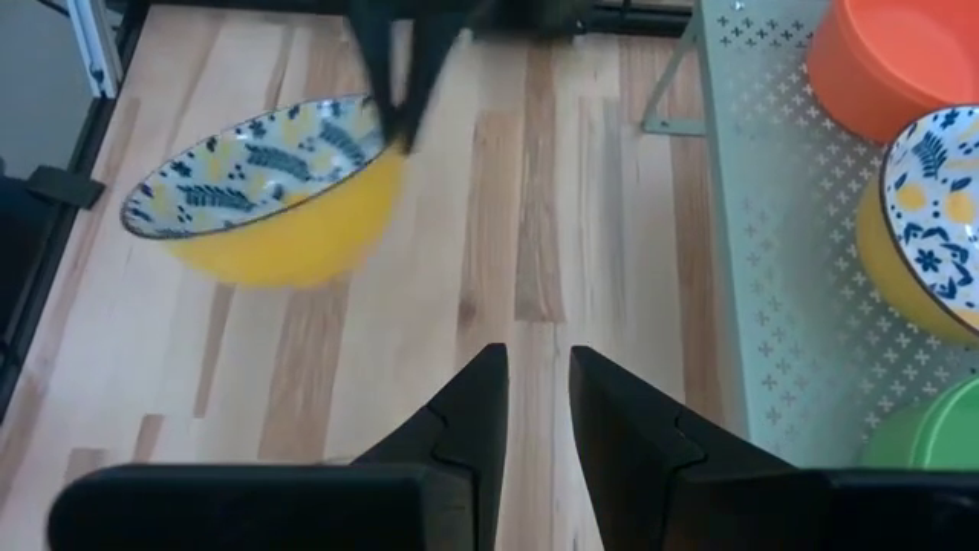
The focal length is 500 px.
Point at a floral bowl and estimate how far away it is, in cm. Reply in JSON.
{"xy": [920, 204], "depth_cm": 26.1}
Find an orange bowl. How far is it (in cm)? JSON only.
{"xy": [892, 61], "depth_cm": 24.8}
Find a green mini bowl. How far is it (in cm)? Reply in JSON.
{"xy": [926, 438], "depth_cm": 19.6}
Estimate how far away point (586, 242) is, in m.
0.411
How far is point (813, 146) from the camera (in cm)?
28.6
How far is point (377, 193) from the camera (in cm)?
20.3
